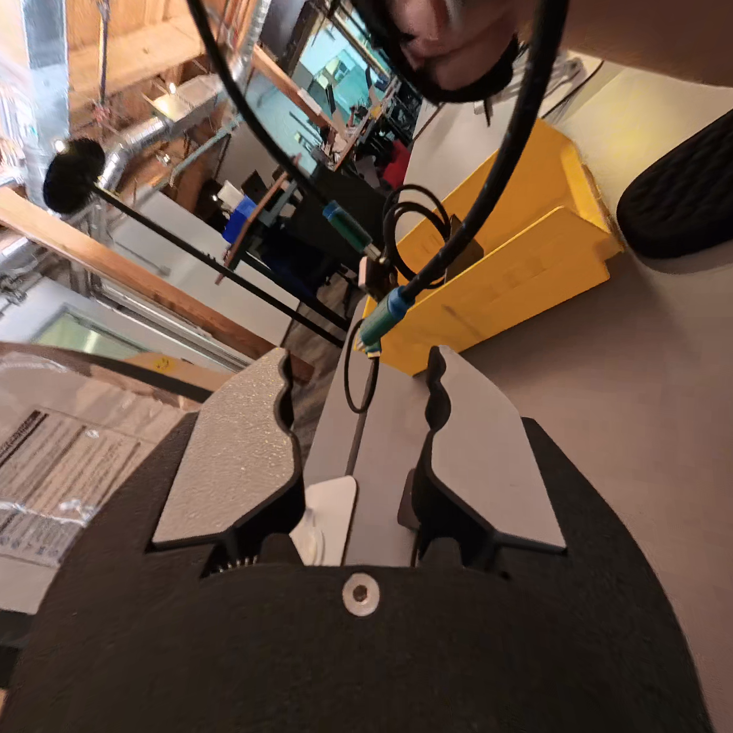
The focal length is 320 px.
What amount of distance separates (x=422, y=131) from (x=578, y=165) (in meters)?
1.571

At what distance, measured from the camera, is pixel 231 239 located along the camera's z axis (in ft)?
7.779

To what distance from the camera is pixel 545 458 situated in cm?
7.8

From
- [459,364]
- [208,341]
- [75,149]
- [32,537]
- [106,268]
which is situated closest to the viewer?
[459,364]

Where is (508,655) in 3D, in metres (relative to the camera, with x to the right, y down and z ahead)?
(0.019, 0.040, 0.043)

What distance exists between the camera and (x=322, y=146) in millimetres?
4590

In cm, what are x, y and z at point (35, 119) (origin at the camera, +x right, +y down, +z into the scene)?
(-218.8, -162.1, 212.0)

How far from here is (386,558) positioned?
338 millimetres

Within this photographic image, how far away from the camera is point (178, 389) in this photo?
399 mm

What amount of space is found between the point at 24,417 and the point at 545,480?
1.548 ft

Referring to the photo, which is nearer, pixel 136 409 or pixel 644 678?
pixel 644 678

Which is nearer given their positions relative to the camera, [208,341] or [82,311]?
[82,311]

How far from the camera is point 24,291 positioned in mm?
3156

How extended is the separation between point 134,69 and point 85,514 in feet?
17.126

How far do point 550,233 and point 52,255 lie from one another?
15.415ft

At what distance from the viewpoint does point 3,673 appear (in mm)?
243

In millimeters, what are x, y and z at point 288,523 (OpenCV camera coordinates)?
(-18, 36, 72)

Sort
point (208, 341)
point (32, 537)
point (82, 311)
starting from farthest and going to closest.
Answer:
point (208, 341) > point (82, 311) > point (32, 537)

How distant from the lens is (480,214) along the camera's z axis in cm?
10.5

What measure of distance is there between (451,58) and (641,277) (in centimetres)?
24.9

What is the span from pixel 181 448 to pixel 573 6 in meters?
0.305

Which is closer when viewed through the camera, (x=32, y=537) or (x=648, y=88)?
(x=32, y=537)

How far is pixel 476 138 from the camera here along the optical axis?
902 millimetres
